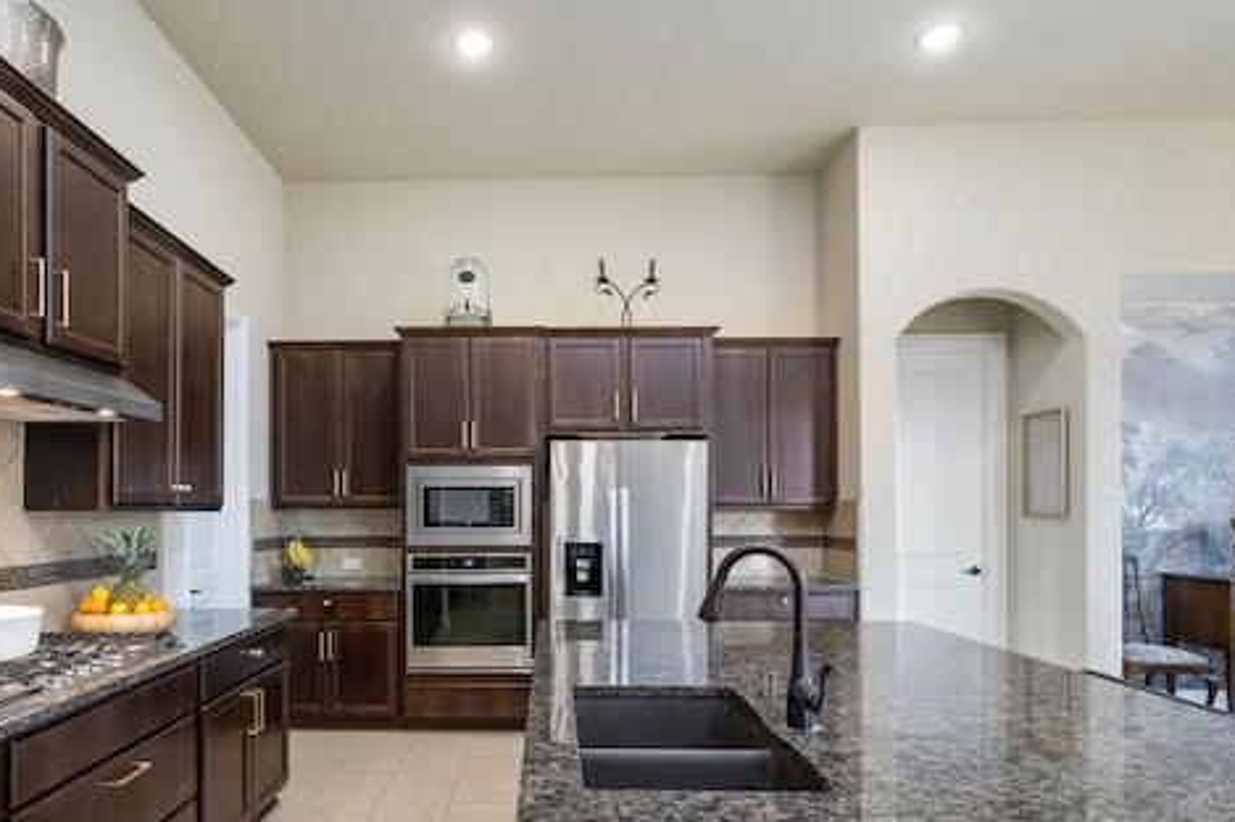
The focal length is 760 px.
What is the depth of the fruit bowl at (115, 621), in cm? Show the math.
Edge pixels: (68, 624), (176, 620)
True size ≈ 35.4 cm
Size in the image = √((176 − 68)² + (624 − 620)²) = 108 px
Depth = focal length × true size ÷ size in the image = 760 × 35.4 ÷ 108 = 249.1 cm
